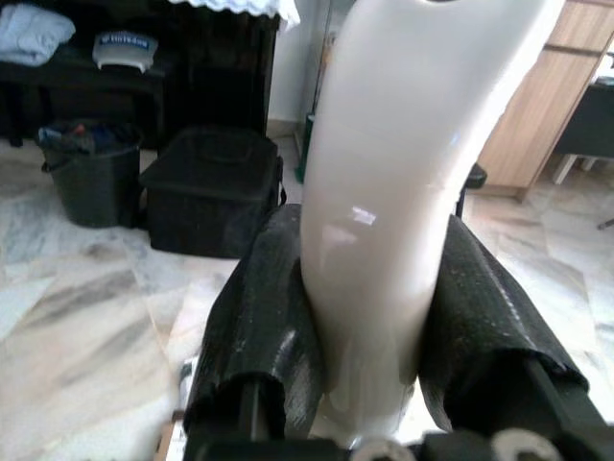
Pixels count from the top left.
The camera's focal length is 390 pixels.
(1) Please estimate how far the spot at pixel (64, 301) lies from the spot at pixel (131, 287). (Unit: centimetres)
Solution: Approximately 15.3 cm.
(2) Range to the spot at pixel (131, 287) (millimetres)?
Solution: It's about 1021 mm away.
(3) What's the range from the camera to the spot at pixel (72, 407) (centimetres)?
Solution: Its depth is about 77.5 cm.
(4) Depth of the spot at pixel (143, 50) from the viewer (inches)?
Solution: About 46.3 in.
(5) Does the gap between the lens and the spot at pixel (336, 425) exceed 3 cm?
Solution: yep
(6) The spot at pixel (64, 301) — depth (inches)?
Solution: Maybe 37.5 in.
